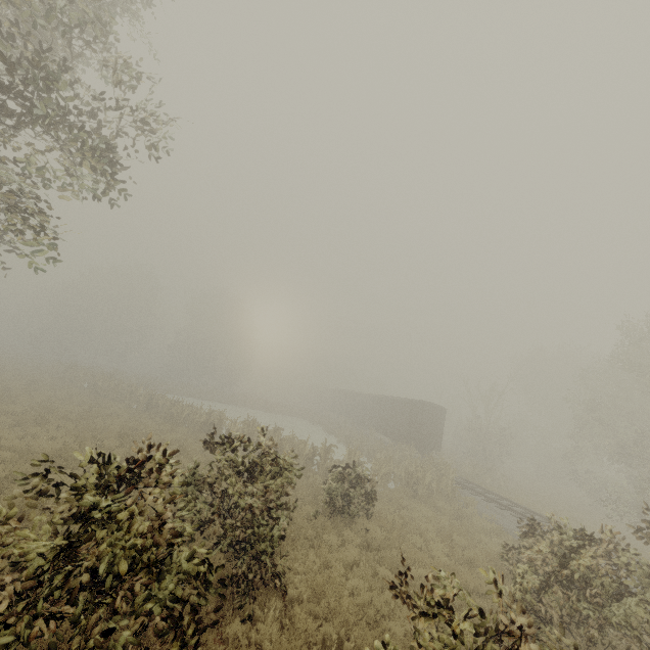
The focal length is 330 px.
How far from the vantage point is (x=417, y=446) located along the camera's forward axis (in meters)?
27.3

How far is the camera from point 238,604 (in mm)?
5697

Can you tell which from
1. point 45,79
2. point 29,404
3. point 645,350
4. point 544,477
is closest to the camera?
point 45,79

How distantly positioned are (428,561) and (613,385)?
2445 centimetres

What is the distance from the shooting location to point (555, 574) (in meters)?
6.71

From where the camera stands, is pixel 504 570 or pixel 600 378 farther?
pixel 600 378

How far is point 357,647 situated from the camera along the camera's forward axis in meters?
5.62

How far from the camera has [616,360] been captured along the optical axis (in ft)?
77.5

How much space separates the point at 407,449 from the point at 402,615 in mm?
19438

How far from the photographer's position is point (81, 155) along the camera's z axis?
253 inches

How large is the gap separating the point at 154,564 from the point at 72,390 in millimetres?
24825

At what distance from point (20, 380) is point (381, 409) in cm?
2936

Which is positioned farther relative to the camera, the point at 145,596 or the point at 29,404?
the point at 29,404

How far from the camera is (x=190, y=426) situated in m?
20.8

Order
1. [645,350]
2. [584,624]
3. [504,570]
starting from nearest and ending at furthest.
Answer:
[584,624]
[504,570]
[645,350]

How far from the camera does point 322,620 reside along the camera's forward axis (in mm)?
6237

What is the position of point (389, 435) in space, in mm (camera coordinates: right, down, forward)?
(5946, 10205, 29941)

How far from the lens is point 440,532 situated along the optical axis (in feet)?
40.2

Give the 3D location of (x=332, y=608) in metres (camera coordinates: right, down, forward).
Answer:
(0.16, 5.79, 6.64)

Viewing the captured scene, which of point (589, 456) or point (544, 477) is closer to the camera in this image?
point (589, 456)
